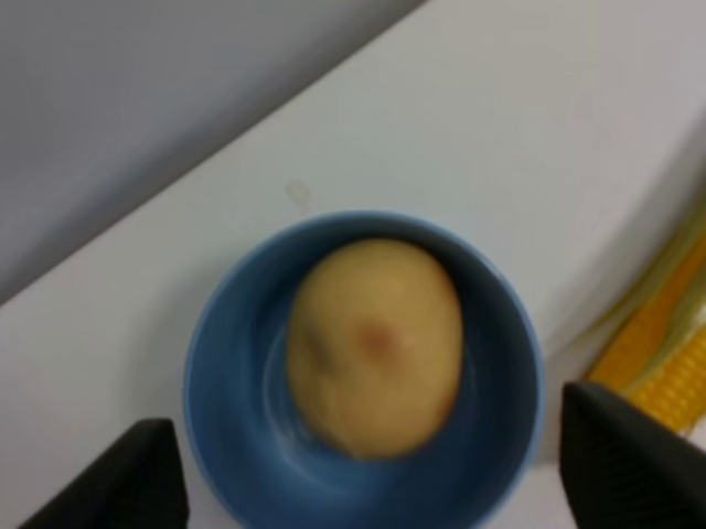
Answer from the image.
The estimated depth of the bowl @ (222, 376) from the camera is 0.23 metres.
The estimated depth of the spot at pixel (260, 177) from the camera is 0.29 metres.
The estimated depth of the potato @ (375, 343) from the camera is 0.20 metres.
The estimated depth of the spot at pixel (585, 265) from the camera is 0.27 metres.
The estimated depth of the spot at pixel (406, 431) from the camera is 0.20 metres.
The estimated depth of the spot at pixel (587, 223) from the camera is 0.27 metres.
